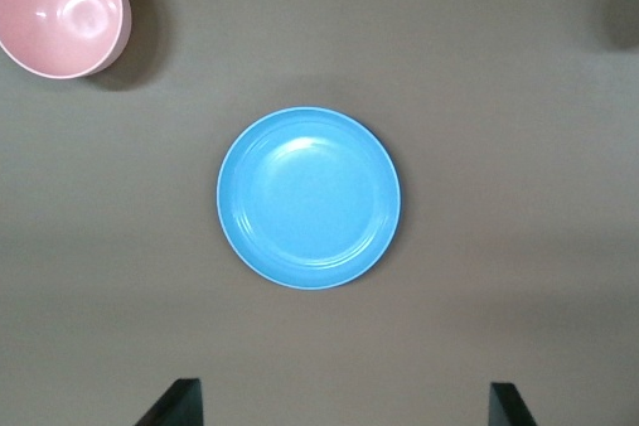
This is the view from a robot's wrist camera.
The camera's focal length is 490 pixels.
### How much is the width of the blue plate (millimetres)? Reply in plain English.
It's about 201 millimeters across.

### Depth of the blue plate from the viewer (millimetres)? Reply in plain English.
About 542 millimeters.

